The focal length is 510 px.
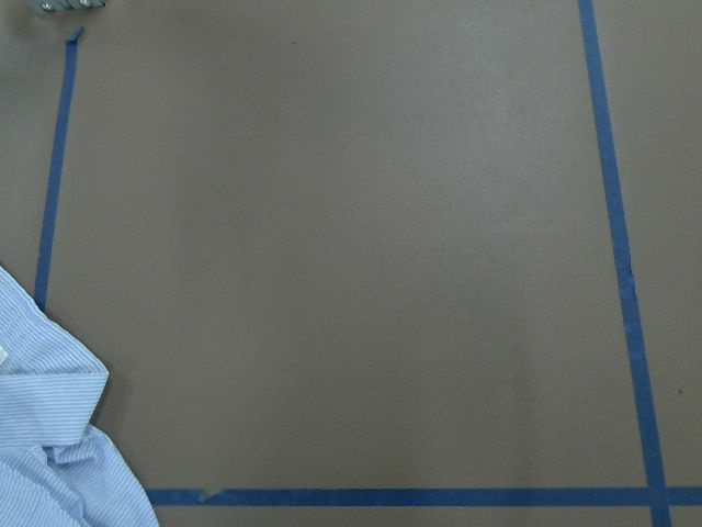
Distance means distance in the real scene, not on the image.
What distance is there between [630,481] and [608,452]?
1.8 centimetres

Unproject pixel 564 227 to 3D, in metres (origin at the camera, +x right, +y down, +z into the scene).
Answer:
(0.137, -0.022, 0.328)

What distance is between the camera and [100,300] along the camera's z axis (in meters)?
0.356

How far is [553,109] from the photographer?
349mm

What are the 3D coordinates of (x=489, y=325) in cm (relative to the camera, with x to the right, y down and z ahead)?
(8.6, 4.0, 31.8)

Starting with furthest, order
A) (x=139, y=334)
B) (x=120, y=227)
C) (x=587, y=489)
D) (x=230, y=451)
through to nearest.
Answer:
(x=120, y=227) → (x=139, y=334) → (x=230, y=451) → (x=587, y=489)

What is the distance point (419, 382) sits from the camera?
315mm

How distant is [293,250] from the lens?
34.7 cm

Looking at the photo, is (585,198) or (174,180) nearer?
(585,198)

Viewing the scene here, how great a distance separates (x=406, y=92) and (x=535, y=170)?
10.7 cm

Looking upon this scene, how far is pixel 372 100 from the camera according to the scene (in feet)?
1.208

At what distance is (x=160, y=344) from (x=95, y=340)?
48mm

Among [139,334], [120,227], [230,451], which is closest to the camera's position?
[230,451]

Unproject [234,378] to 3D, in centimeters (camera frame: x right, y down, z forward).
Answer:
(-7.7, 7.6, 33.0)

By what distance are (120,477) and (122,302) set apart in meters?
0.114

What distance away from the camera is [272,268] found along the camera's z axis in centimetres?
34.6

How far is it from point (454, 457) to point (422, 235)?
0.139 m

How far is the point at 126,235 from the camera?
1.201 feet

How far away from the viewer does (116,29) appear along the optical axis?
0.413 m

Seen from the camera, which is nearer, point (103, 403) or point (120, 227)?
point (103, 403)

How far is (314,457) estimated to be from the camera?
312mm

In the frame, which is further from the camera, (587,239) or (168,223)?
(168,223)

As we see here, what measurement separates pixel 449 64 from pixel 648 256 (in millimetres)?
188
